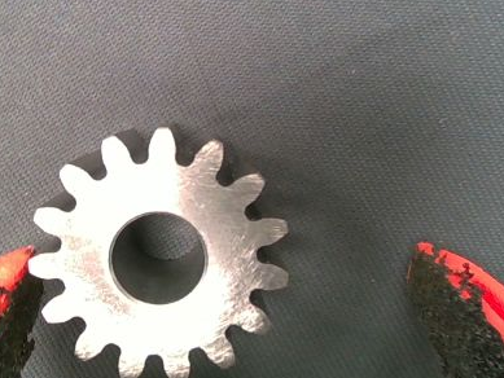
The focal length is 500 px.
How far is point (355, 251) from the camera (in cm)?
10.4
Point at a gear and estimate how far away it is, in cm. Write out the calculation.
Location: (134, 190)
Edge pixels: (153, 354), (166, 129)
Size in pixels = sqrt((166 - 153)**2 + (354 - 129)**2) = 225 px
Real size ~ 3.9 cm
Distance from the camera = focal length * real size / size in pixels = 500 * 3.9 / 225 = 8.7 cm
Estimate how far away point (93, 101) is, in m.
0.103
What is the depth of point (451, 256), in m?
0.095
